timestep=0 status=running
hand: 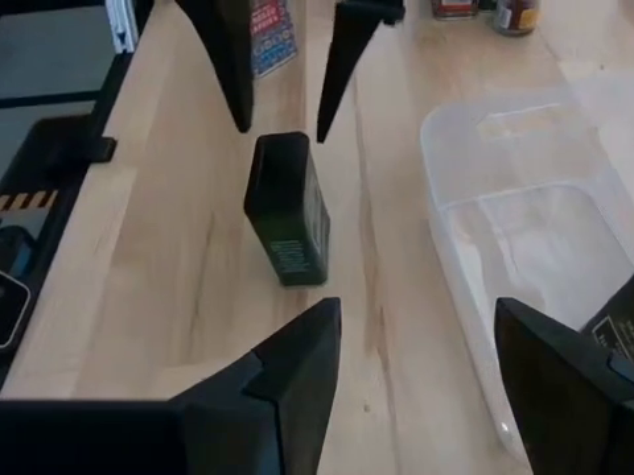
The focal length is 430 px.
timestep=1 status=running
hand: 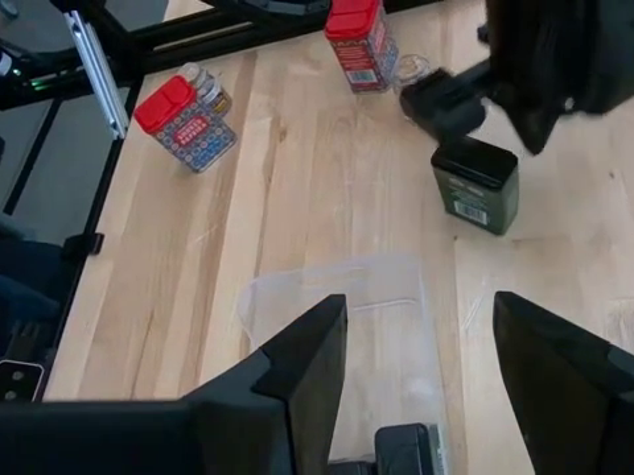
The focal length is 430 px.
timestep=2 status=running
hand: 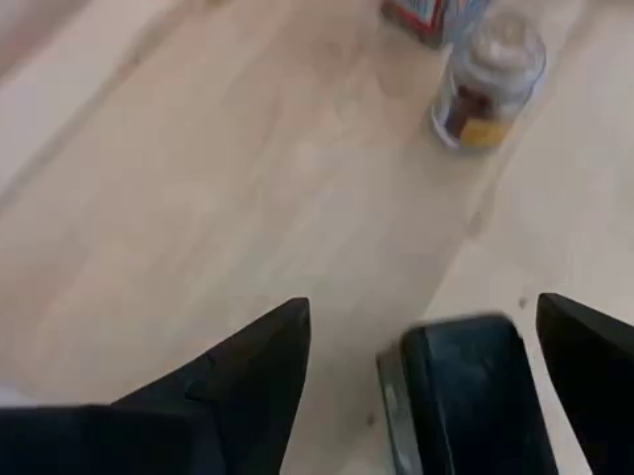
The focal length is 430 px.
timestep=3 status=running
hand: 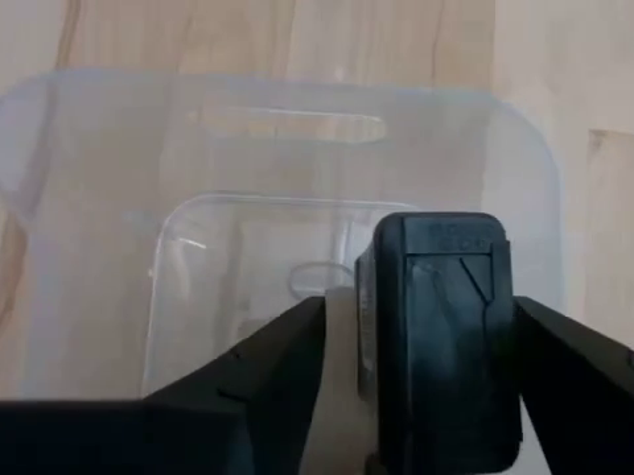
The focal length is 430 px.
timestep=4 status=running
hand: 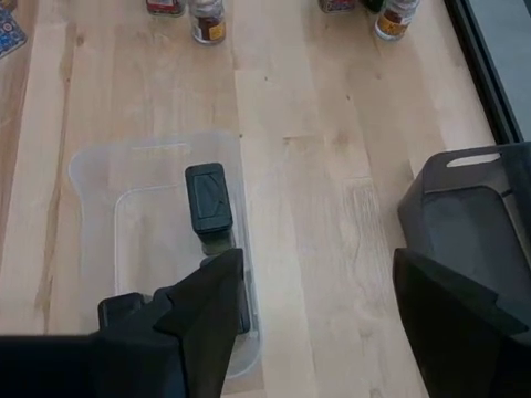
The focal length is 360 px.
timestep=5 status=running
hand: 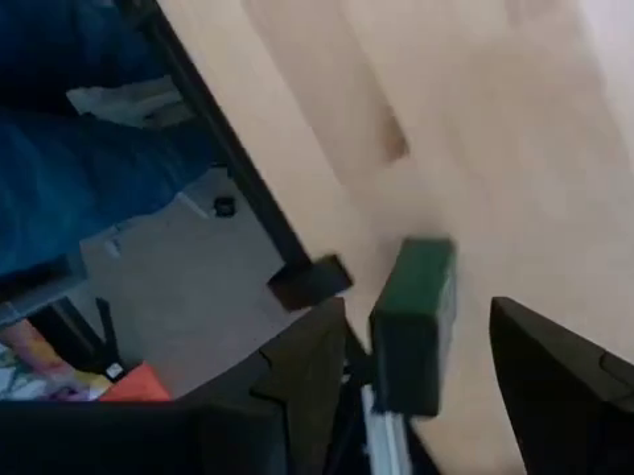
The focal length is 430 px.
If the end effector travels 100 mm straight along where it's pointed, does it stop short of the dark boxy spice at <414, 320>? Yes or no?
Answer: no
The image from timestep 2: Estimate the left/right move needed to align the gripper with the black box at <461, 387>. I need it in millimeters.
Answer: right: 10 mm
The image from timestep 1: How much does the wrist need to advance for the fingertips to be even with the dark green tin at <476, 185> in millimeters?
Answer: 199 mm
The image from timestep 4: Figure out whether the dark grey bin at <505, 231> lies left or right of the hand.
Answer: right
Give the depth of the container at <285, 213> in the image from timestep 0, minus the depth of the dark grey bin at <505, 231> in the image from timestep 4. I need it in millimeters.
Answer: -162 mm
